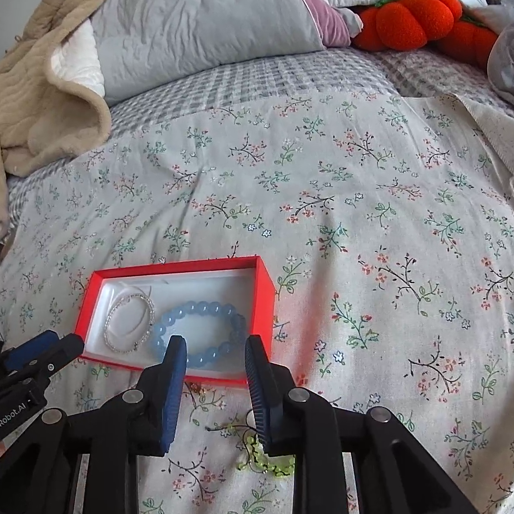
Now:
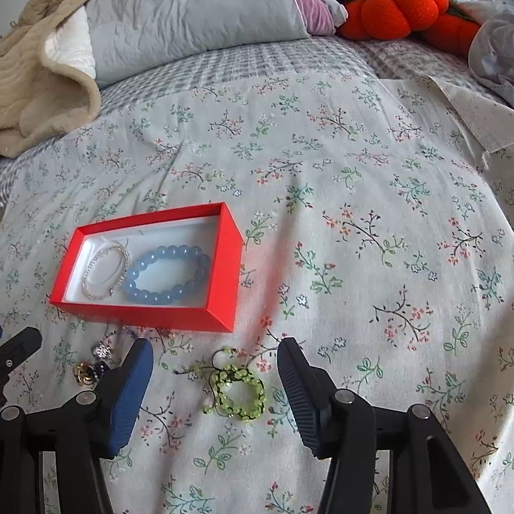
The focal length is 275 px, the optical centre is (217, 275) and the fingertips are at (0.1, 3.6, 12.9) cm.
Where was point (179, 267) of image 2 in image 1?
[211, 326]
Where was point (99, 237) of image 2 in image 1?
[119, 283]
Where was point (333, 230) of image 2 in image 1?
[369, 278]
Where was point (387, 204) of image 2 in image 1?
[422, 246]
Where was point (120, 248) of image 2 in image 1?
[143, 297]
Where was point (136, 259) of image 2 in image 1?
[162, 312]
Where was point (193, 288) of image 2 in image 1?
[228, 351]
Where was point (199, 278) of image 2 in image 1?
[234, 340]
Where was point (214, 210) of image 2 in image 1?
[249, 263]
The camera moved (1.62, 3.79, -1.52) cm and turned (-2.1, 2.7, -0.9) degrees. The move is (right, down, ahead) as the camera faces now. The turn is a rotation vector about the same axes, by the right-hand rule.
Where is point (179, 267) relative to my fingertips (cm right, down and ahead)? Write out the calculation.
Match in image 1: (211, 326)
Lens distortion: small
With the camera's turn undone = (211, 326) rotated by (2.1, -2.7, 0.9) degrees = (197, 316)
Parallax in y = 316 - 267 = 49 px
Pixels from centre = 316 - 275 = 41 px
Depth = (focal length · move down - pixels from centre · move ahead) / parallax = (275 · 3.79 - 41 · (-1.52)) / 49 = (1042.25 - (-62.32)) / 49 = 1104.57 / 49 = 22.5 cm
Right of the camera = (x - centre x) · depth / focal length = (179 - 217) · 22.5 / 275 = -3.1 cm
Down from the camera = (y - centre y) · depth / focal length = (267 - 275) · 22.5 / 275 = -0.7 cm
Offset = (right, down, depth) - fingertips = (-3.1, -0.7, 22.5) - (0.1, 3.6, 12.9) = (-3.2, -4.3, 9.6) cm
Would the fingertips close on that exact spot? no
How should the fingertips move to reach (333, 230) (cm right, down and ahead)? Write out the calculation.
Match in image 1: (369, 278)
Lens distortion: too large to triangulate
Depth ≈ 23.9 cm
Right of the camera ≈ 10.8 cm
Down from the camera ≈ -4.2 cm
Offset = (right, down, depth) - fingertips = (10.8, -4.2, 23.9) - (0.1, 3.6, 12.9) = (10.7, -7.8, 11.0) cm
Would the fingertips close on that exact spot? no
